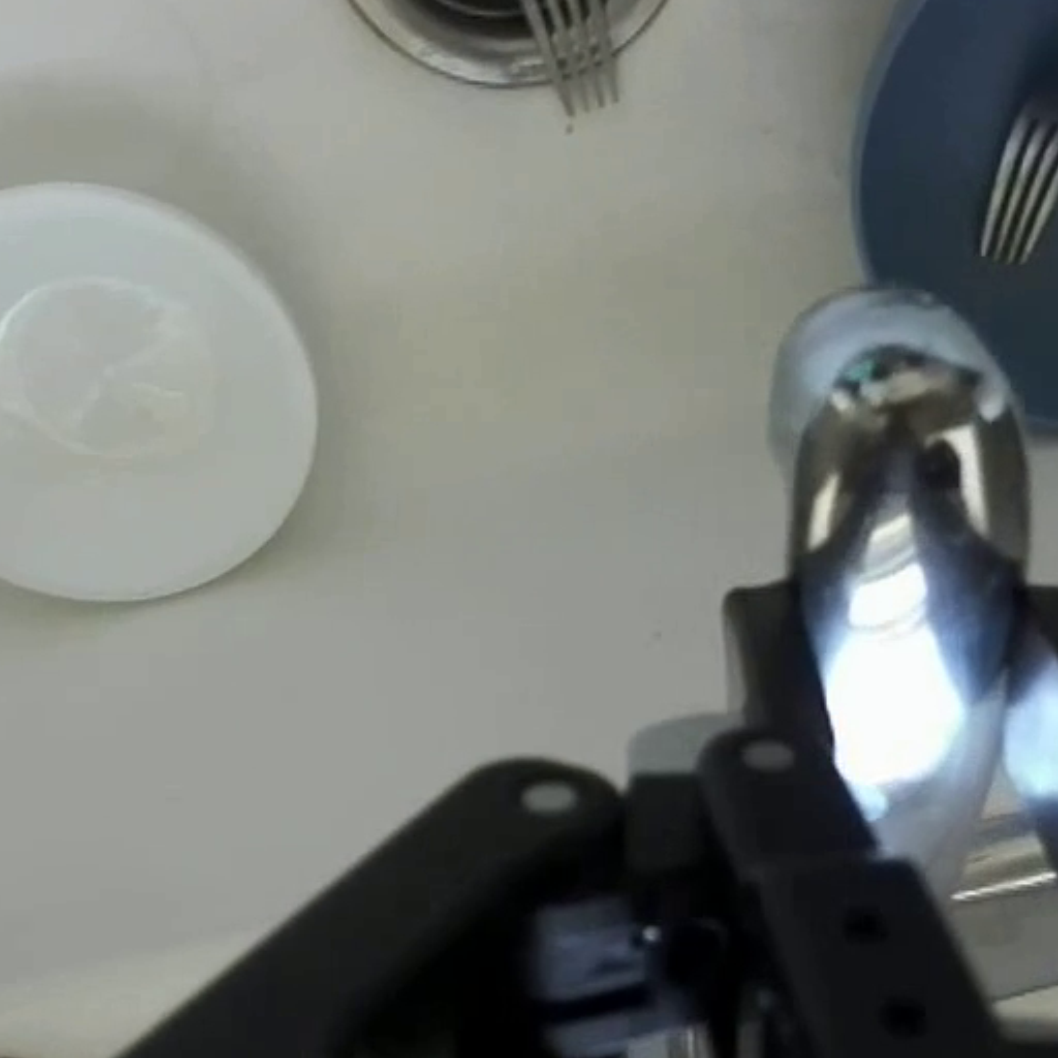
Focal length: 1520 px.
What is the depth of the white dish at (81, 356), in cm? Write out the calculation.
True span ≈ 13.4 cm
Opposite edges: (85, 187), (85, 600)
Apparent span = 600 - 187 = 413 px
Depth = focal length × true span / apparent span = 1520 × 13.4 / 413 = 49.3 cm
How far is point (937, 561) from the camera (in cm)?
16.2
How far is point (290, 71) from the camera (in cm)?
46.6
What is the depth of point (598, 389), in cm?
51.2
